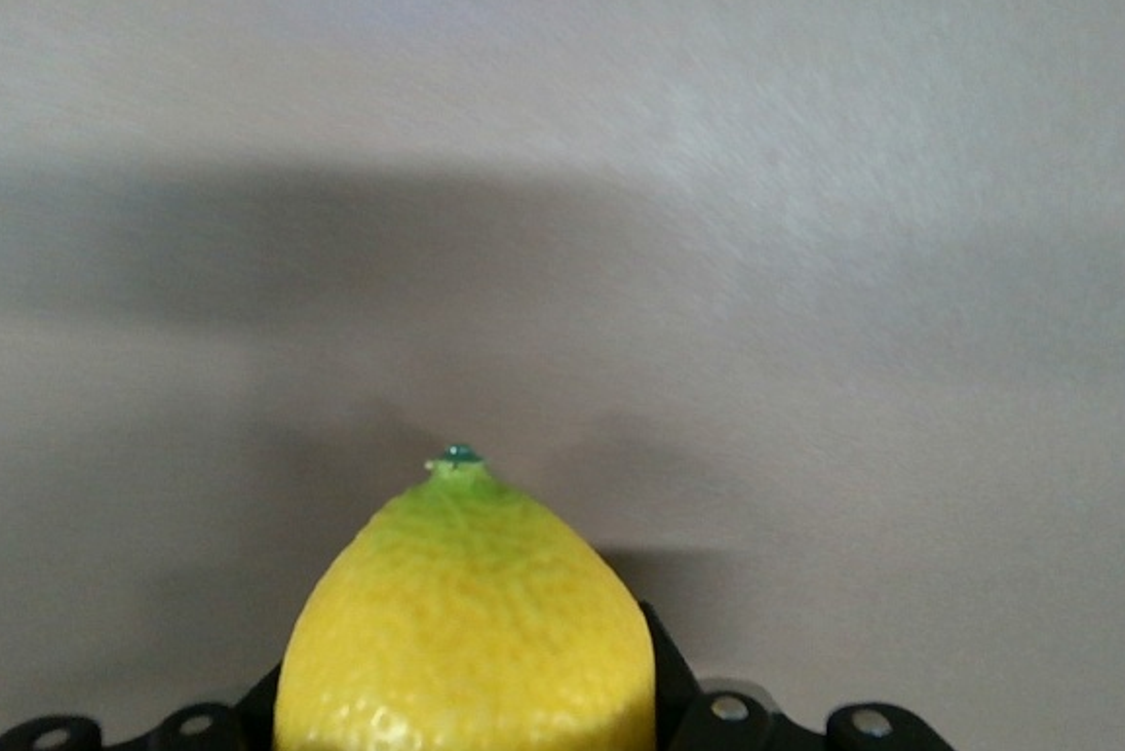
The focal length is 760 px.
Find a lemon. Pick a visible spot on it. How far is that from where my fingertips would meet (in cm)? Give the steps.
Where the fingertips would meet: at (493, 629), depth ≈ 16.4 cm
Lemon: at (466, 677), depth ≈ 9.9 cm
Ahead = object depth - fingertip depth = 9.9 - 16.4 = -6.5 cm
Right of the fingertips ≈ 0.1 cm
Down from the fingertips ≈ -1.7 cm
Total distance = sqrt(ahead^2 + right^2 + down^2) = sqrt((-6.5)^2 + 0.1^2 + (-1.7)^2) = 6.7 cm
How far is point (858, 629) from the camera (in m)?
0.174
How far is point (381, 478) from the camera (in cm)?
16.5
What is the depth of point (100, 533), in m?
0.168
